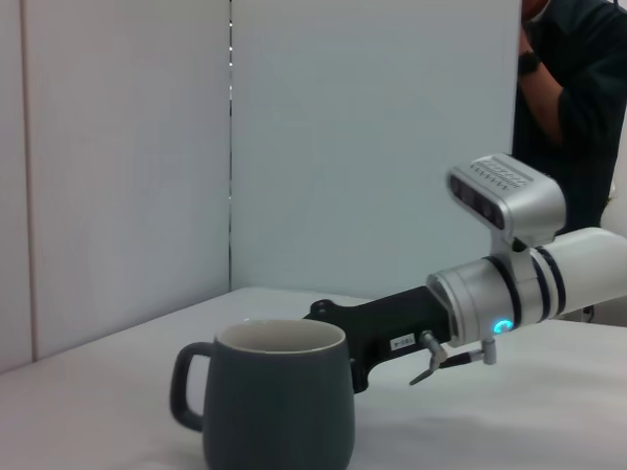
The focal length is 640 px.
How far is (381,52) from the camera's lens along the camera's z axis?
2.622 feet

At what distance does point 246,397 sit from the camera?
0.345m

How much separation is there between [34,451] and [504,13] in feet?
2.155

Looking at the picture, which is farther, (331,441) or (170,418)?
(170,418)

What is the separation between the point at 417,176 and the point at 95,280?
404 mm

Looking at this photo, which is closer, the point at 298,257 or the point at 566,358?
the point at 566,358

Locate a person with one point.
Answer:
[579, 102]

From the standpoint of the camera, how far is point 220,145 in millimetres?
846

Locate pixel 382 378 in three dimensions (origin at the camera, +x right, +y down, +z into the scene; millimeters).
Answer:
(61, 127, 564)

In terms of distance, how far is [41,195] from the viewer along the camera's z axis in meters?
0.580

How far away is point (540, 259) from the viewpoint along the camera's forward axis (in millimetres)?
440

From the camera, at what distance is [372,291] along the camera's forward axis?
2.789 feet

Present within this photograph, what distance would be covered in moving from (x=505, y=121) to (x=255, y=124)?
322mm

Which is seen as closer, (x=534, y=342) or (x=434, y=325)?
(x=434, y=325)

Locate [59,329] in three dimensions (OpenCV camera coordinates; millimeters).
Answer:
(-245, 92, 619)

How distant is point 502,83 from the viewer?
0.763 metres

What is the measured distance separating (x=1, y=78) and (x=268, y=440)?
0.382 m

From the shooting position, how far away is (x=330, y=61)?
2.693ft
